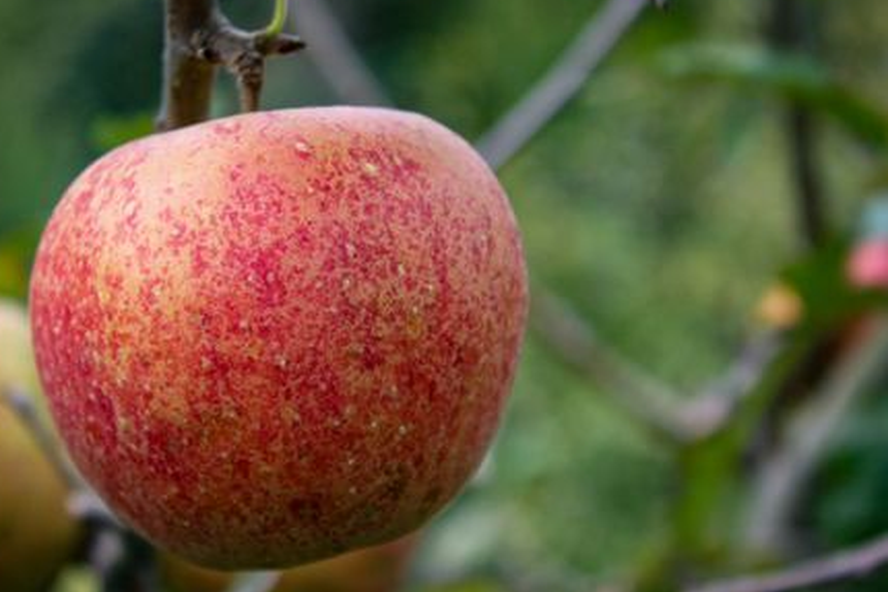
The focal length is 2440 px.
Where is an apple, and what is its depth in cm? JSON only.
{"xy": [279, 331], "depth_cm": 40.8}
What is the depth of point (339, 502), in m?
0.414
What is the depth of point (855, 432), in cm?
71.7
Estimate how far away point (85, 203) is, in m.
0.420
